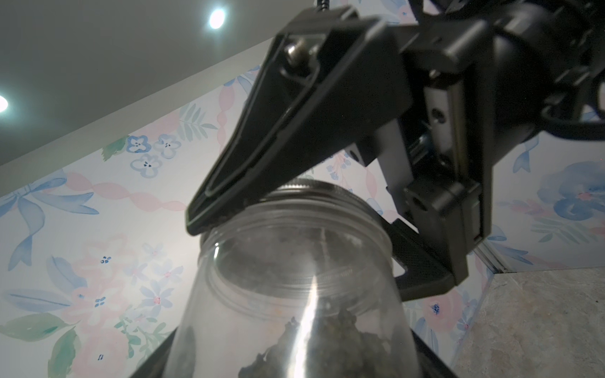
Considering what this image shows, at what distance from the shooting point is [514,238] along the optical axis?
68.2 cm

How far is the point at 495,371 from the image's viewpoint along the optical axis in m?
0.499

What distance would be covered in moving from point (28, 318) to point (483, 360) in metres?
0.922

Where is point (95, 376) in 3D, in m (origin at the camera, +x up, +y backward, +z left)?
(-0.312, -0.404, 0.367)

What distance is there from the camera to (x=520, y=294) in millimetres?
596

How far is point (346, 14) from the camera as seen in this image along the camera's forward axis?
6.6cm

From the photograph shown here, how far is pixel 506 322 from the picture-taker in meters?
0.565

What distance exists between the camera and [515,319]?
0.556 m

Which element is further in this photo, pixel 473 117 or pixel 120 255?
pixel 120 255

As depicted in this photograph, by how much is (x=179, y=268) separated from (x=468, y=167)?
56.0cm

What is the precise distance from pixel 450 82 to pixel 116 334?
0.609 meters

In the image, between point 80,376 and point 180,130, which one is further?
point 180,130

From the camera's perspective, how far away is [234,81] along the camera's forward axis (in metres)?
0.712

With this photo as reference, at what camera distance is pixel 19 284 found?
1.369 ft

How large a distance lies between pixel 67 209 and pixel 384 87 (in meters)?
0.654

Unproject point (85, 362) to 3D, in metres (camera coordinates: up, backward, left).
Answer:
(-0.290, -0.406, 0.388)

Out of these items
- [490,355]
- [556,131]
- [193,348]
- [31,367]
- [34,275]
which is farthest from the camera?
[490,355]

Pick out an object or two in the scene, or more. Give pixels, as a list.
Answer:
- tea leaves (341, 353)
